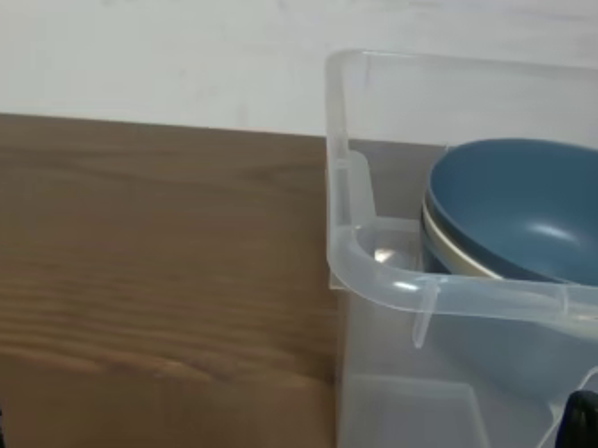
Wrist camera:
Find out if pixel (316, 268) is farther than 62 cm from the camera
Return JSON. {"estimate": false}
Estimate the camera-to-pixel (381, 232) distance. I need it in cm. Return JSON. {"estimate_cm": 46.5}
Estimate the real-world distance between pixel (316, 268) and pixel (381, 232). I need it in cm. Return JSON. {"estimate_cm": 7.1}
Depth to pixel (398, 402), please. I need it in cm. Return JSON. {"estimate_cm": 23.3}
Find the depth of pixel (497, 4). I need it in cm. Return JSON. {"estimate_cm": 54.6}
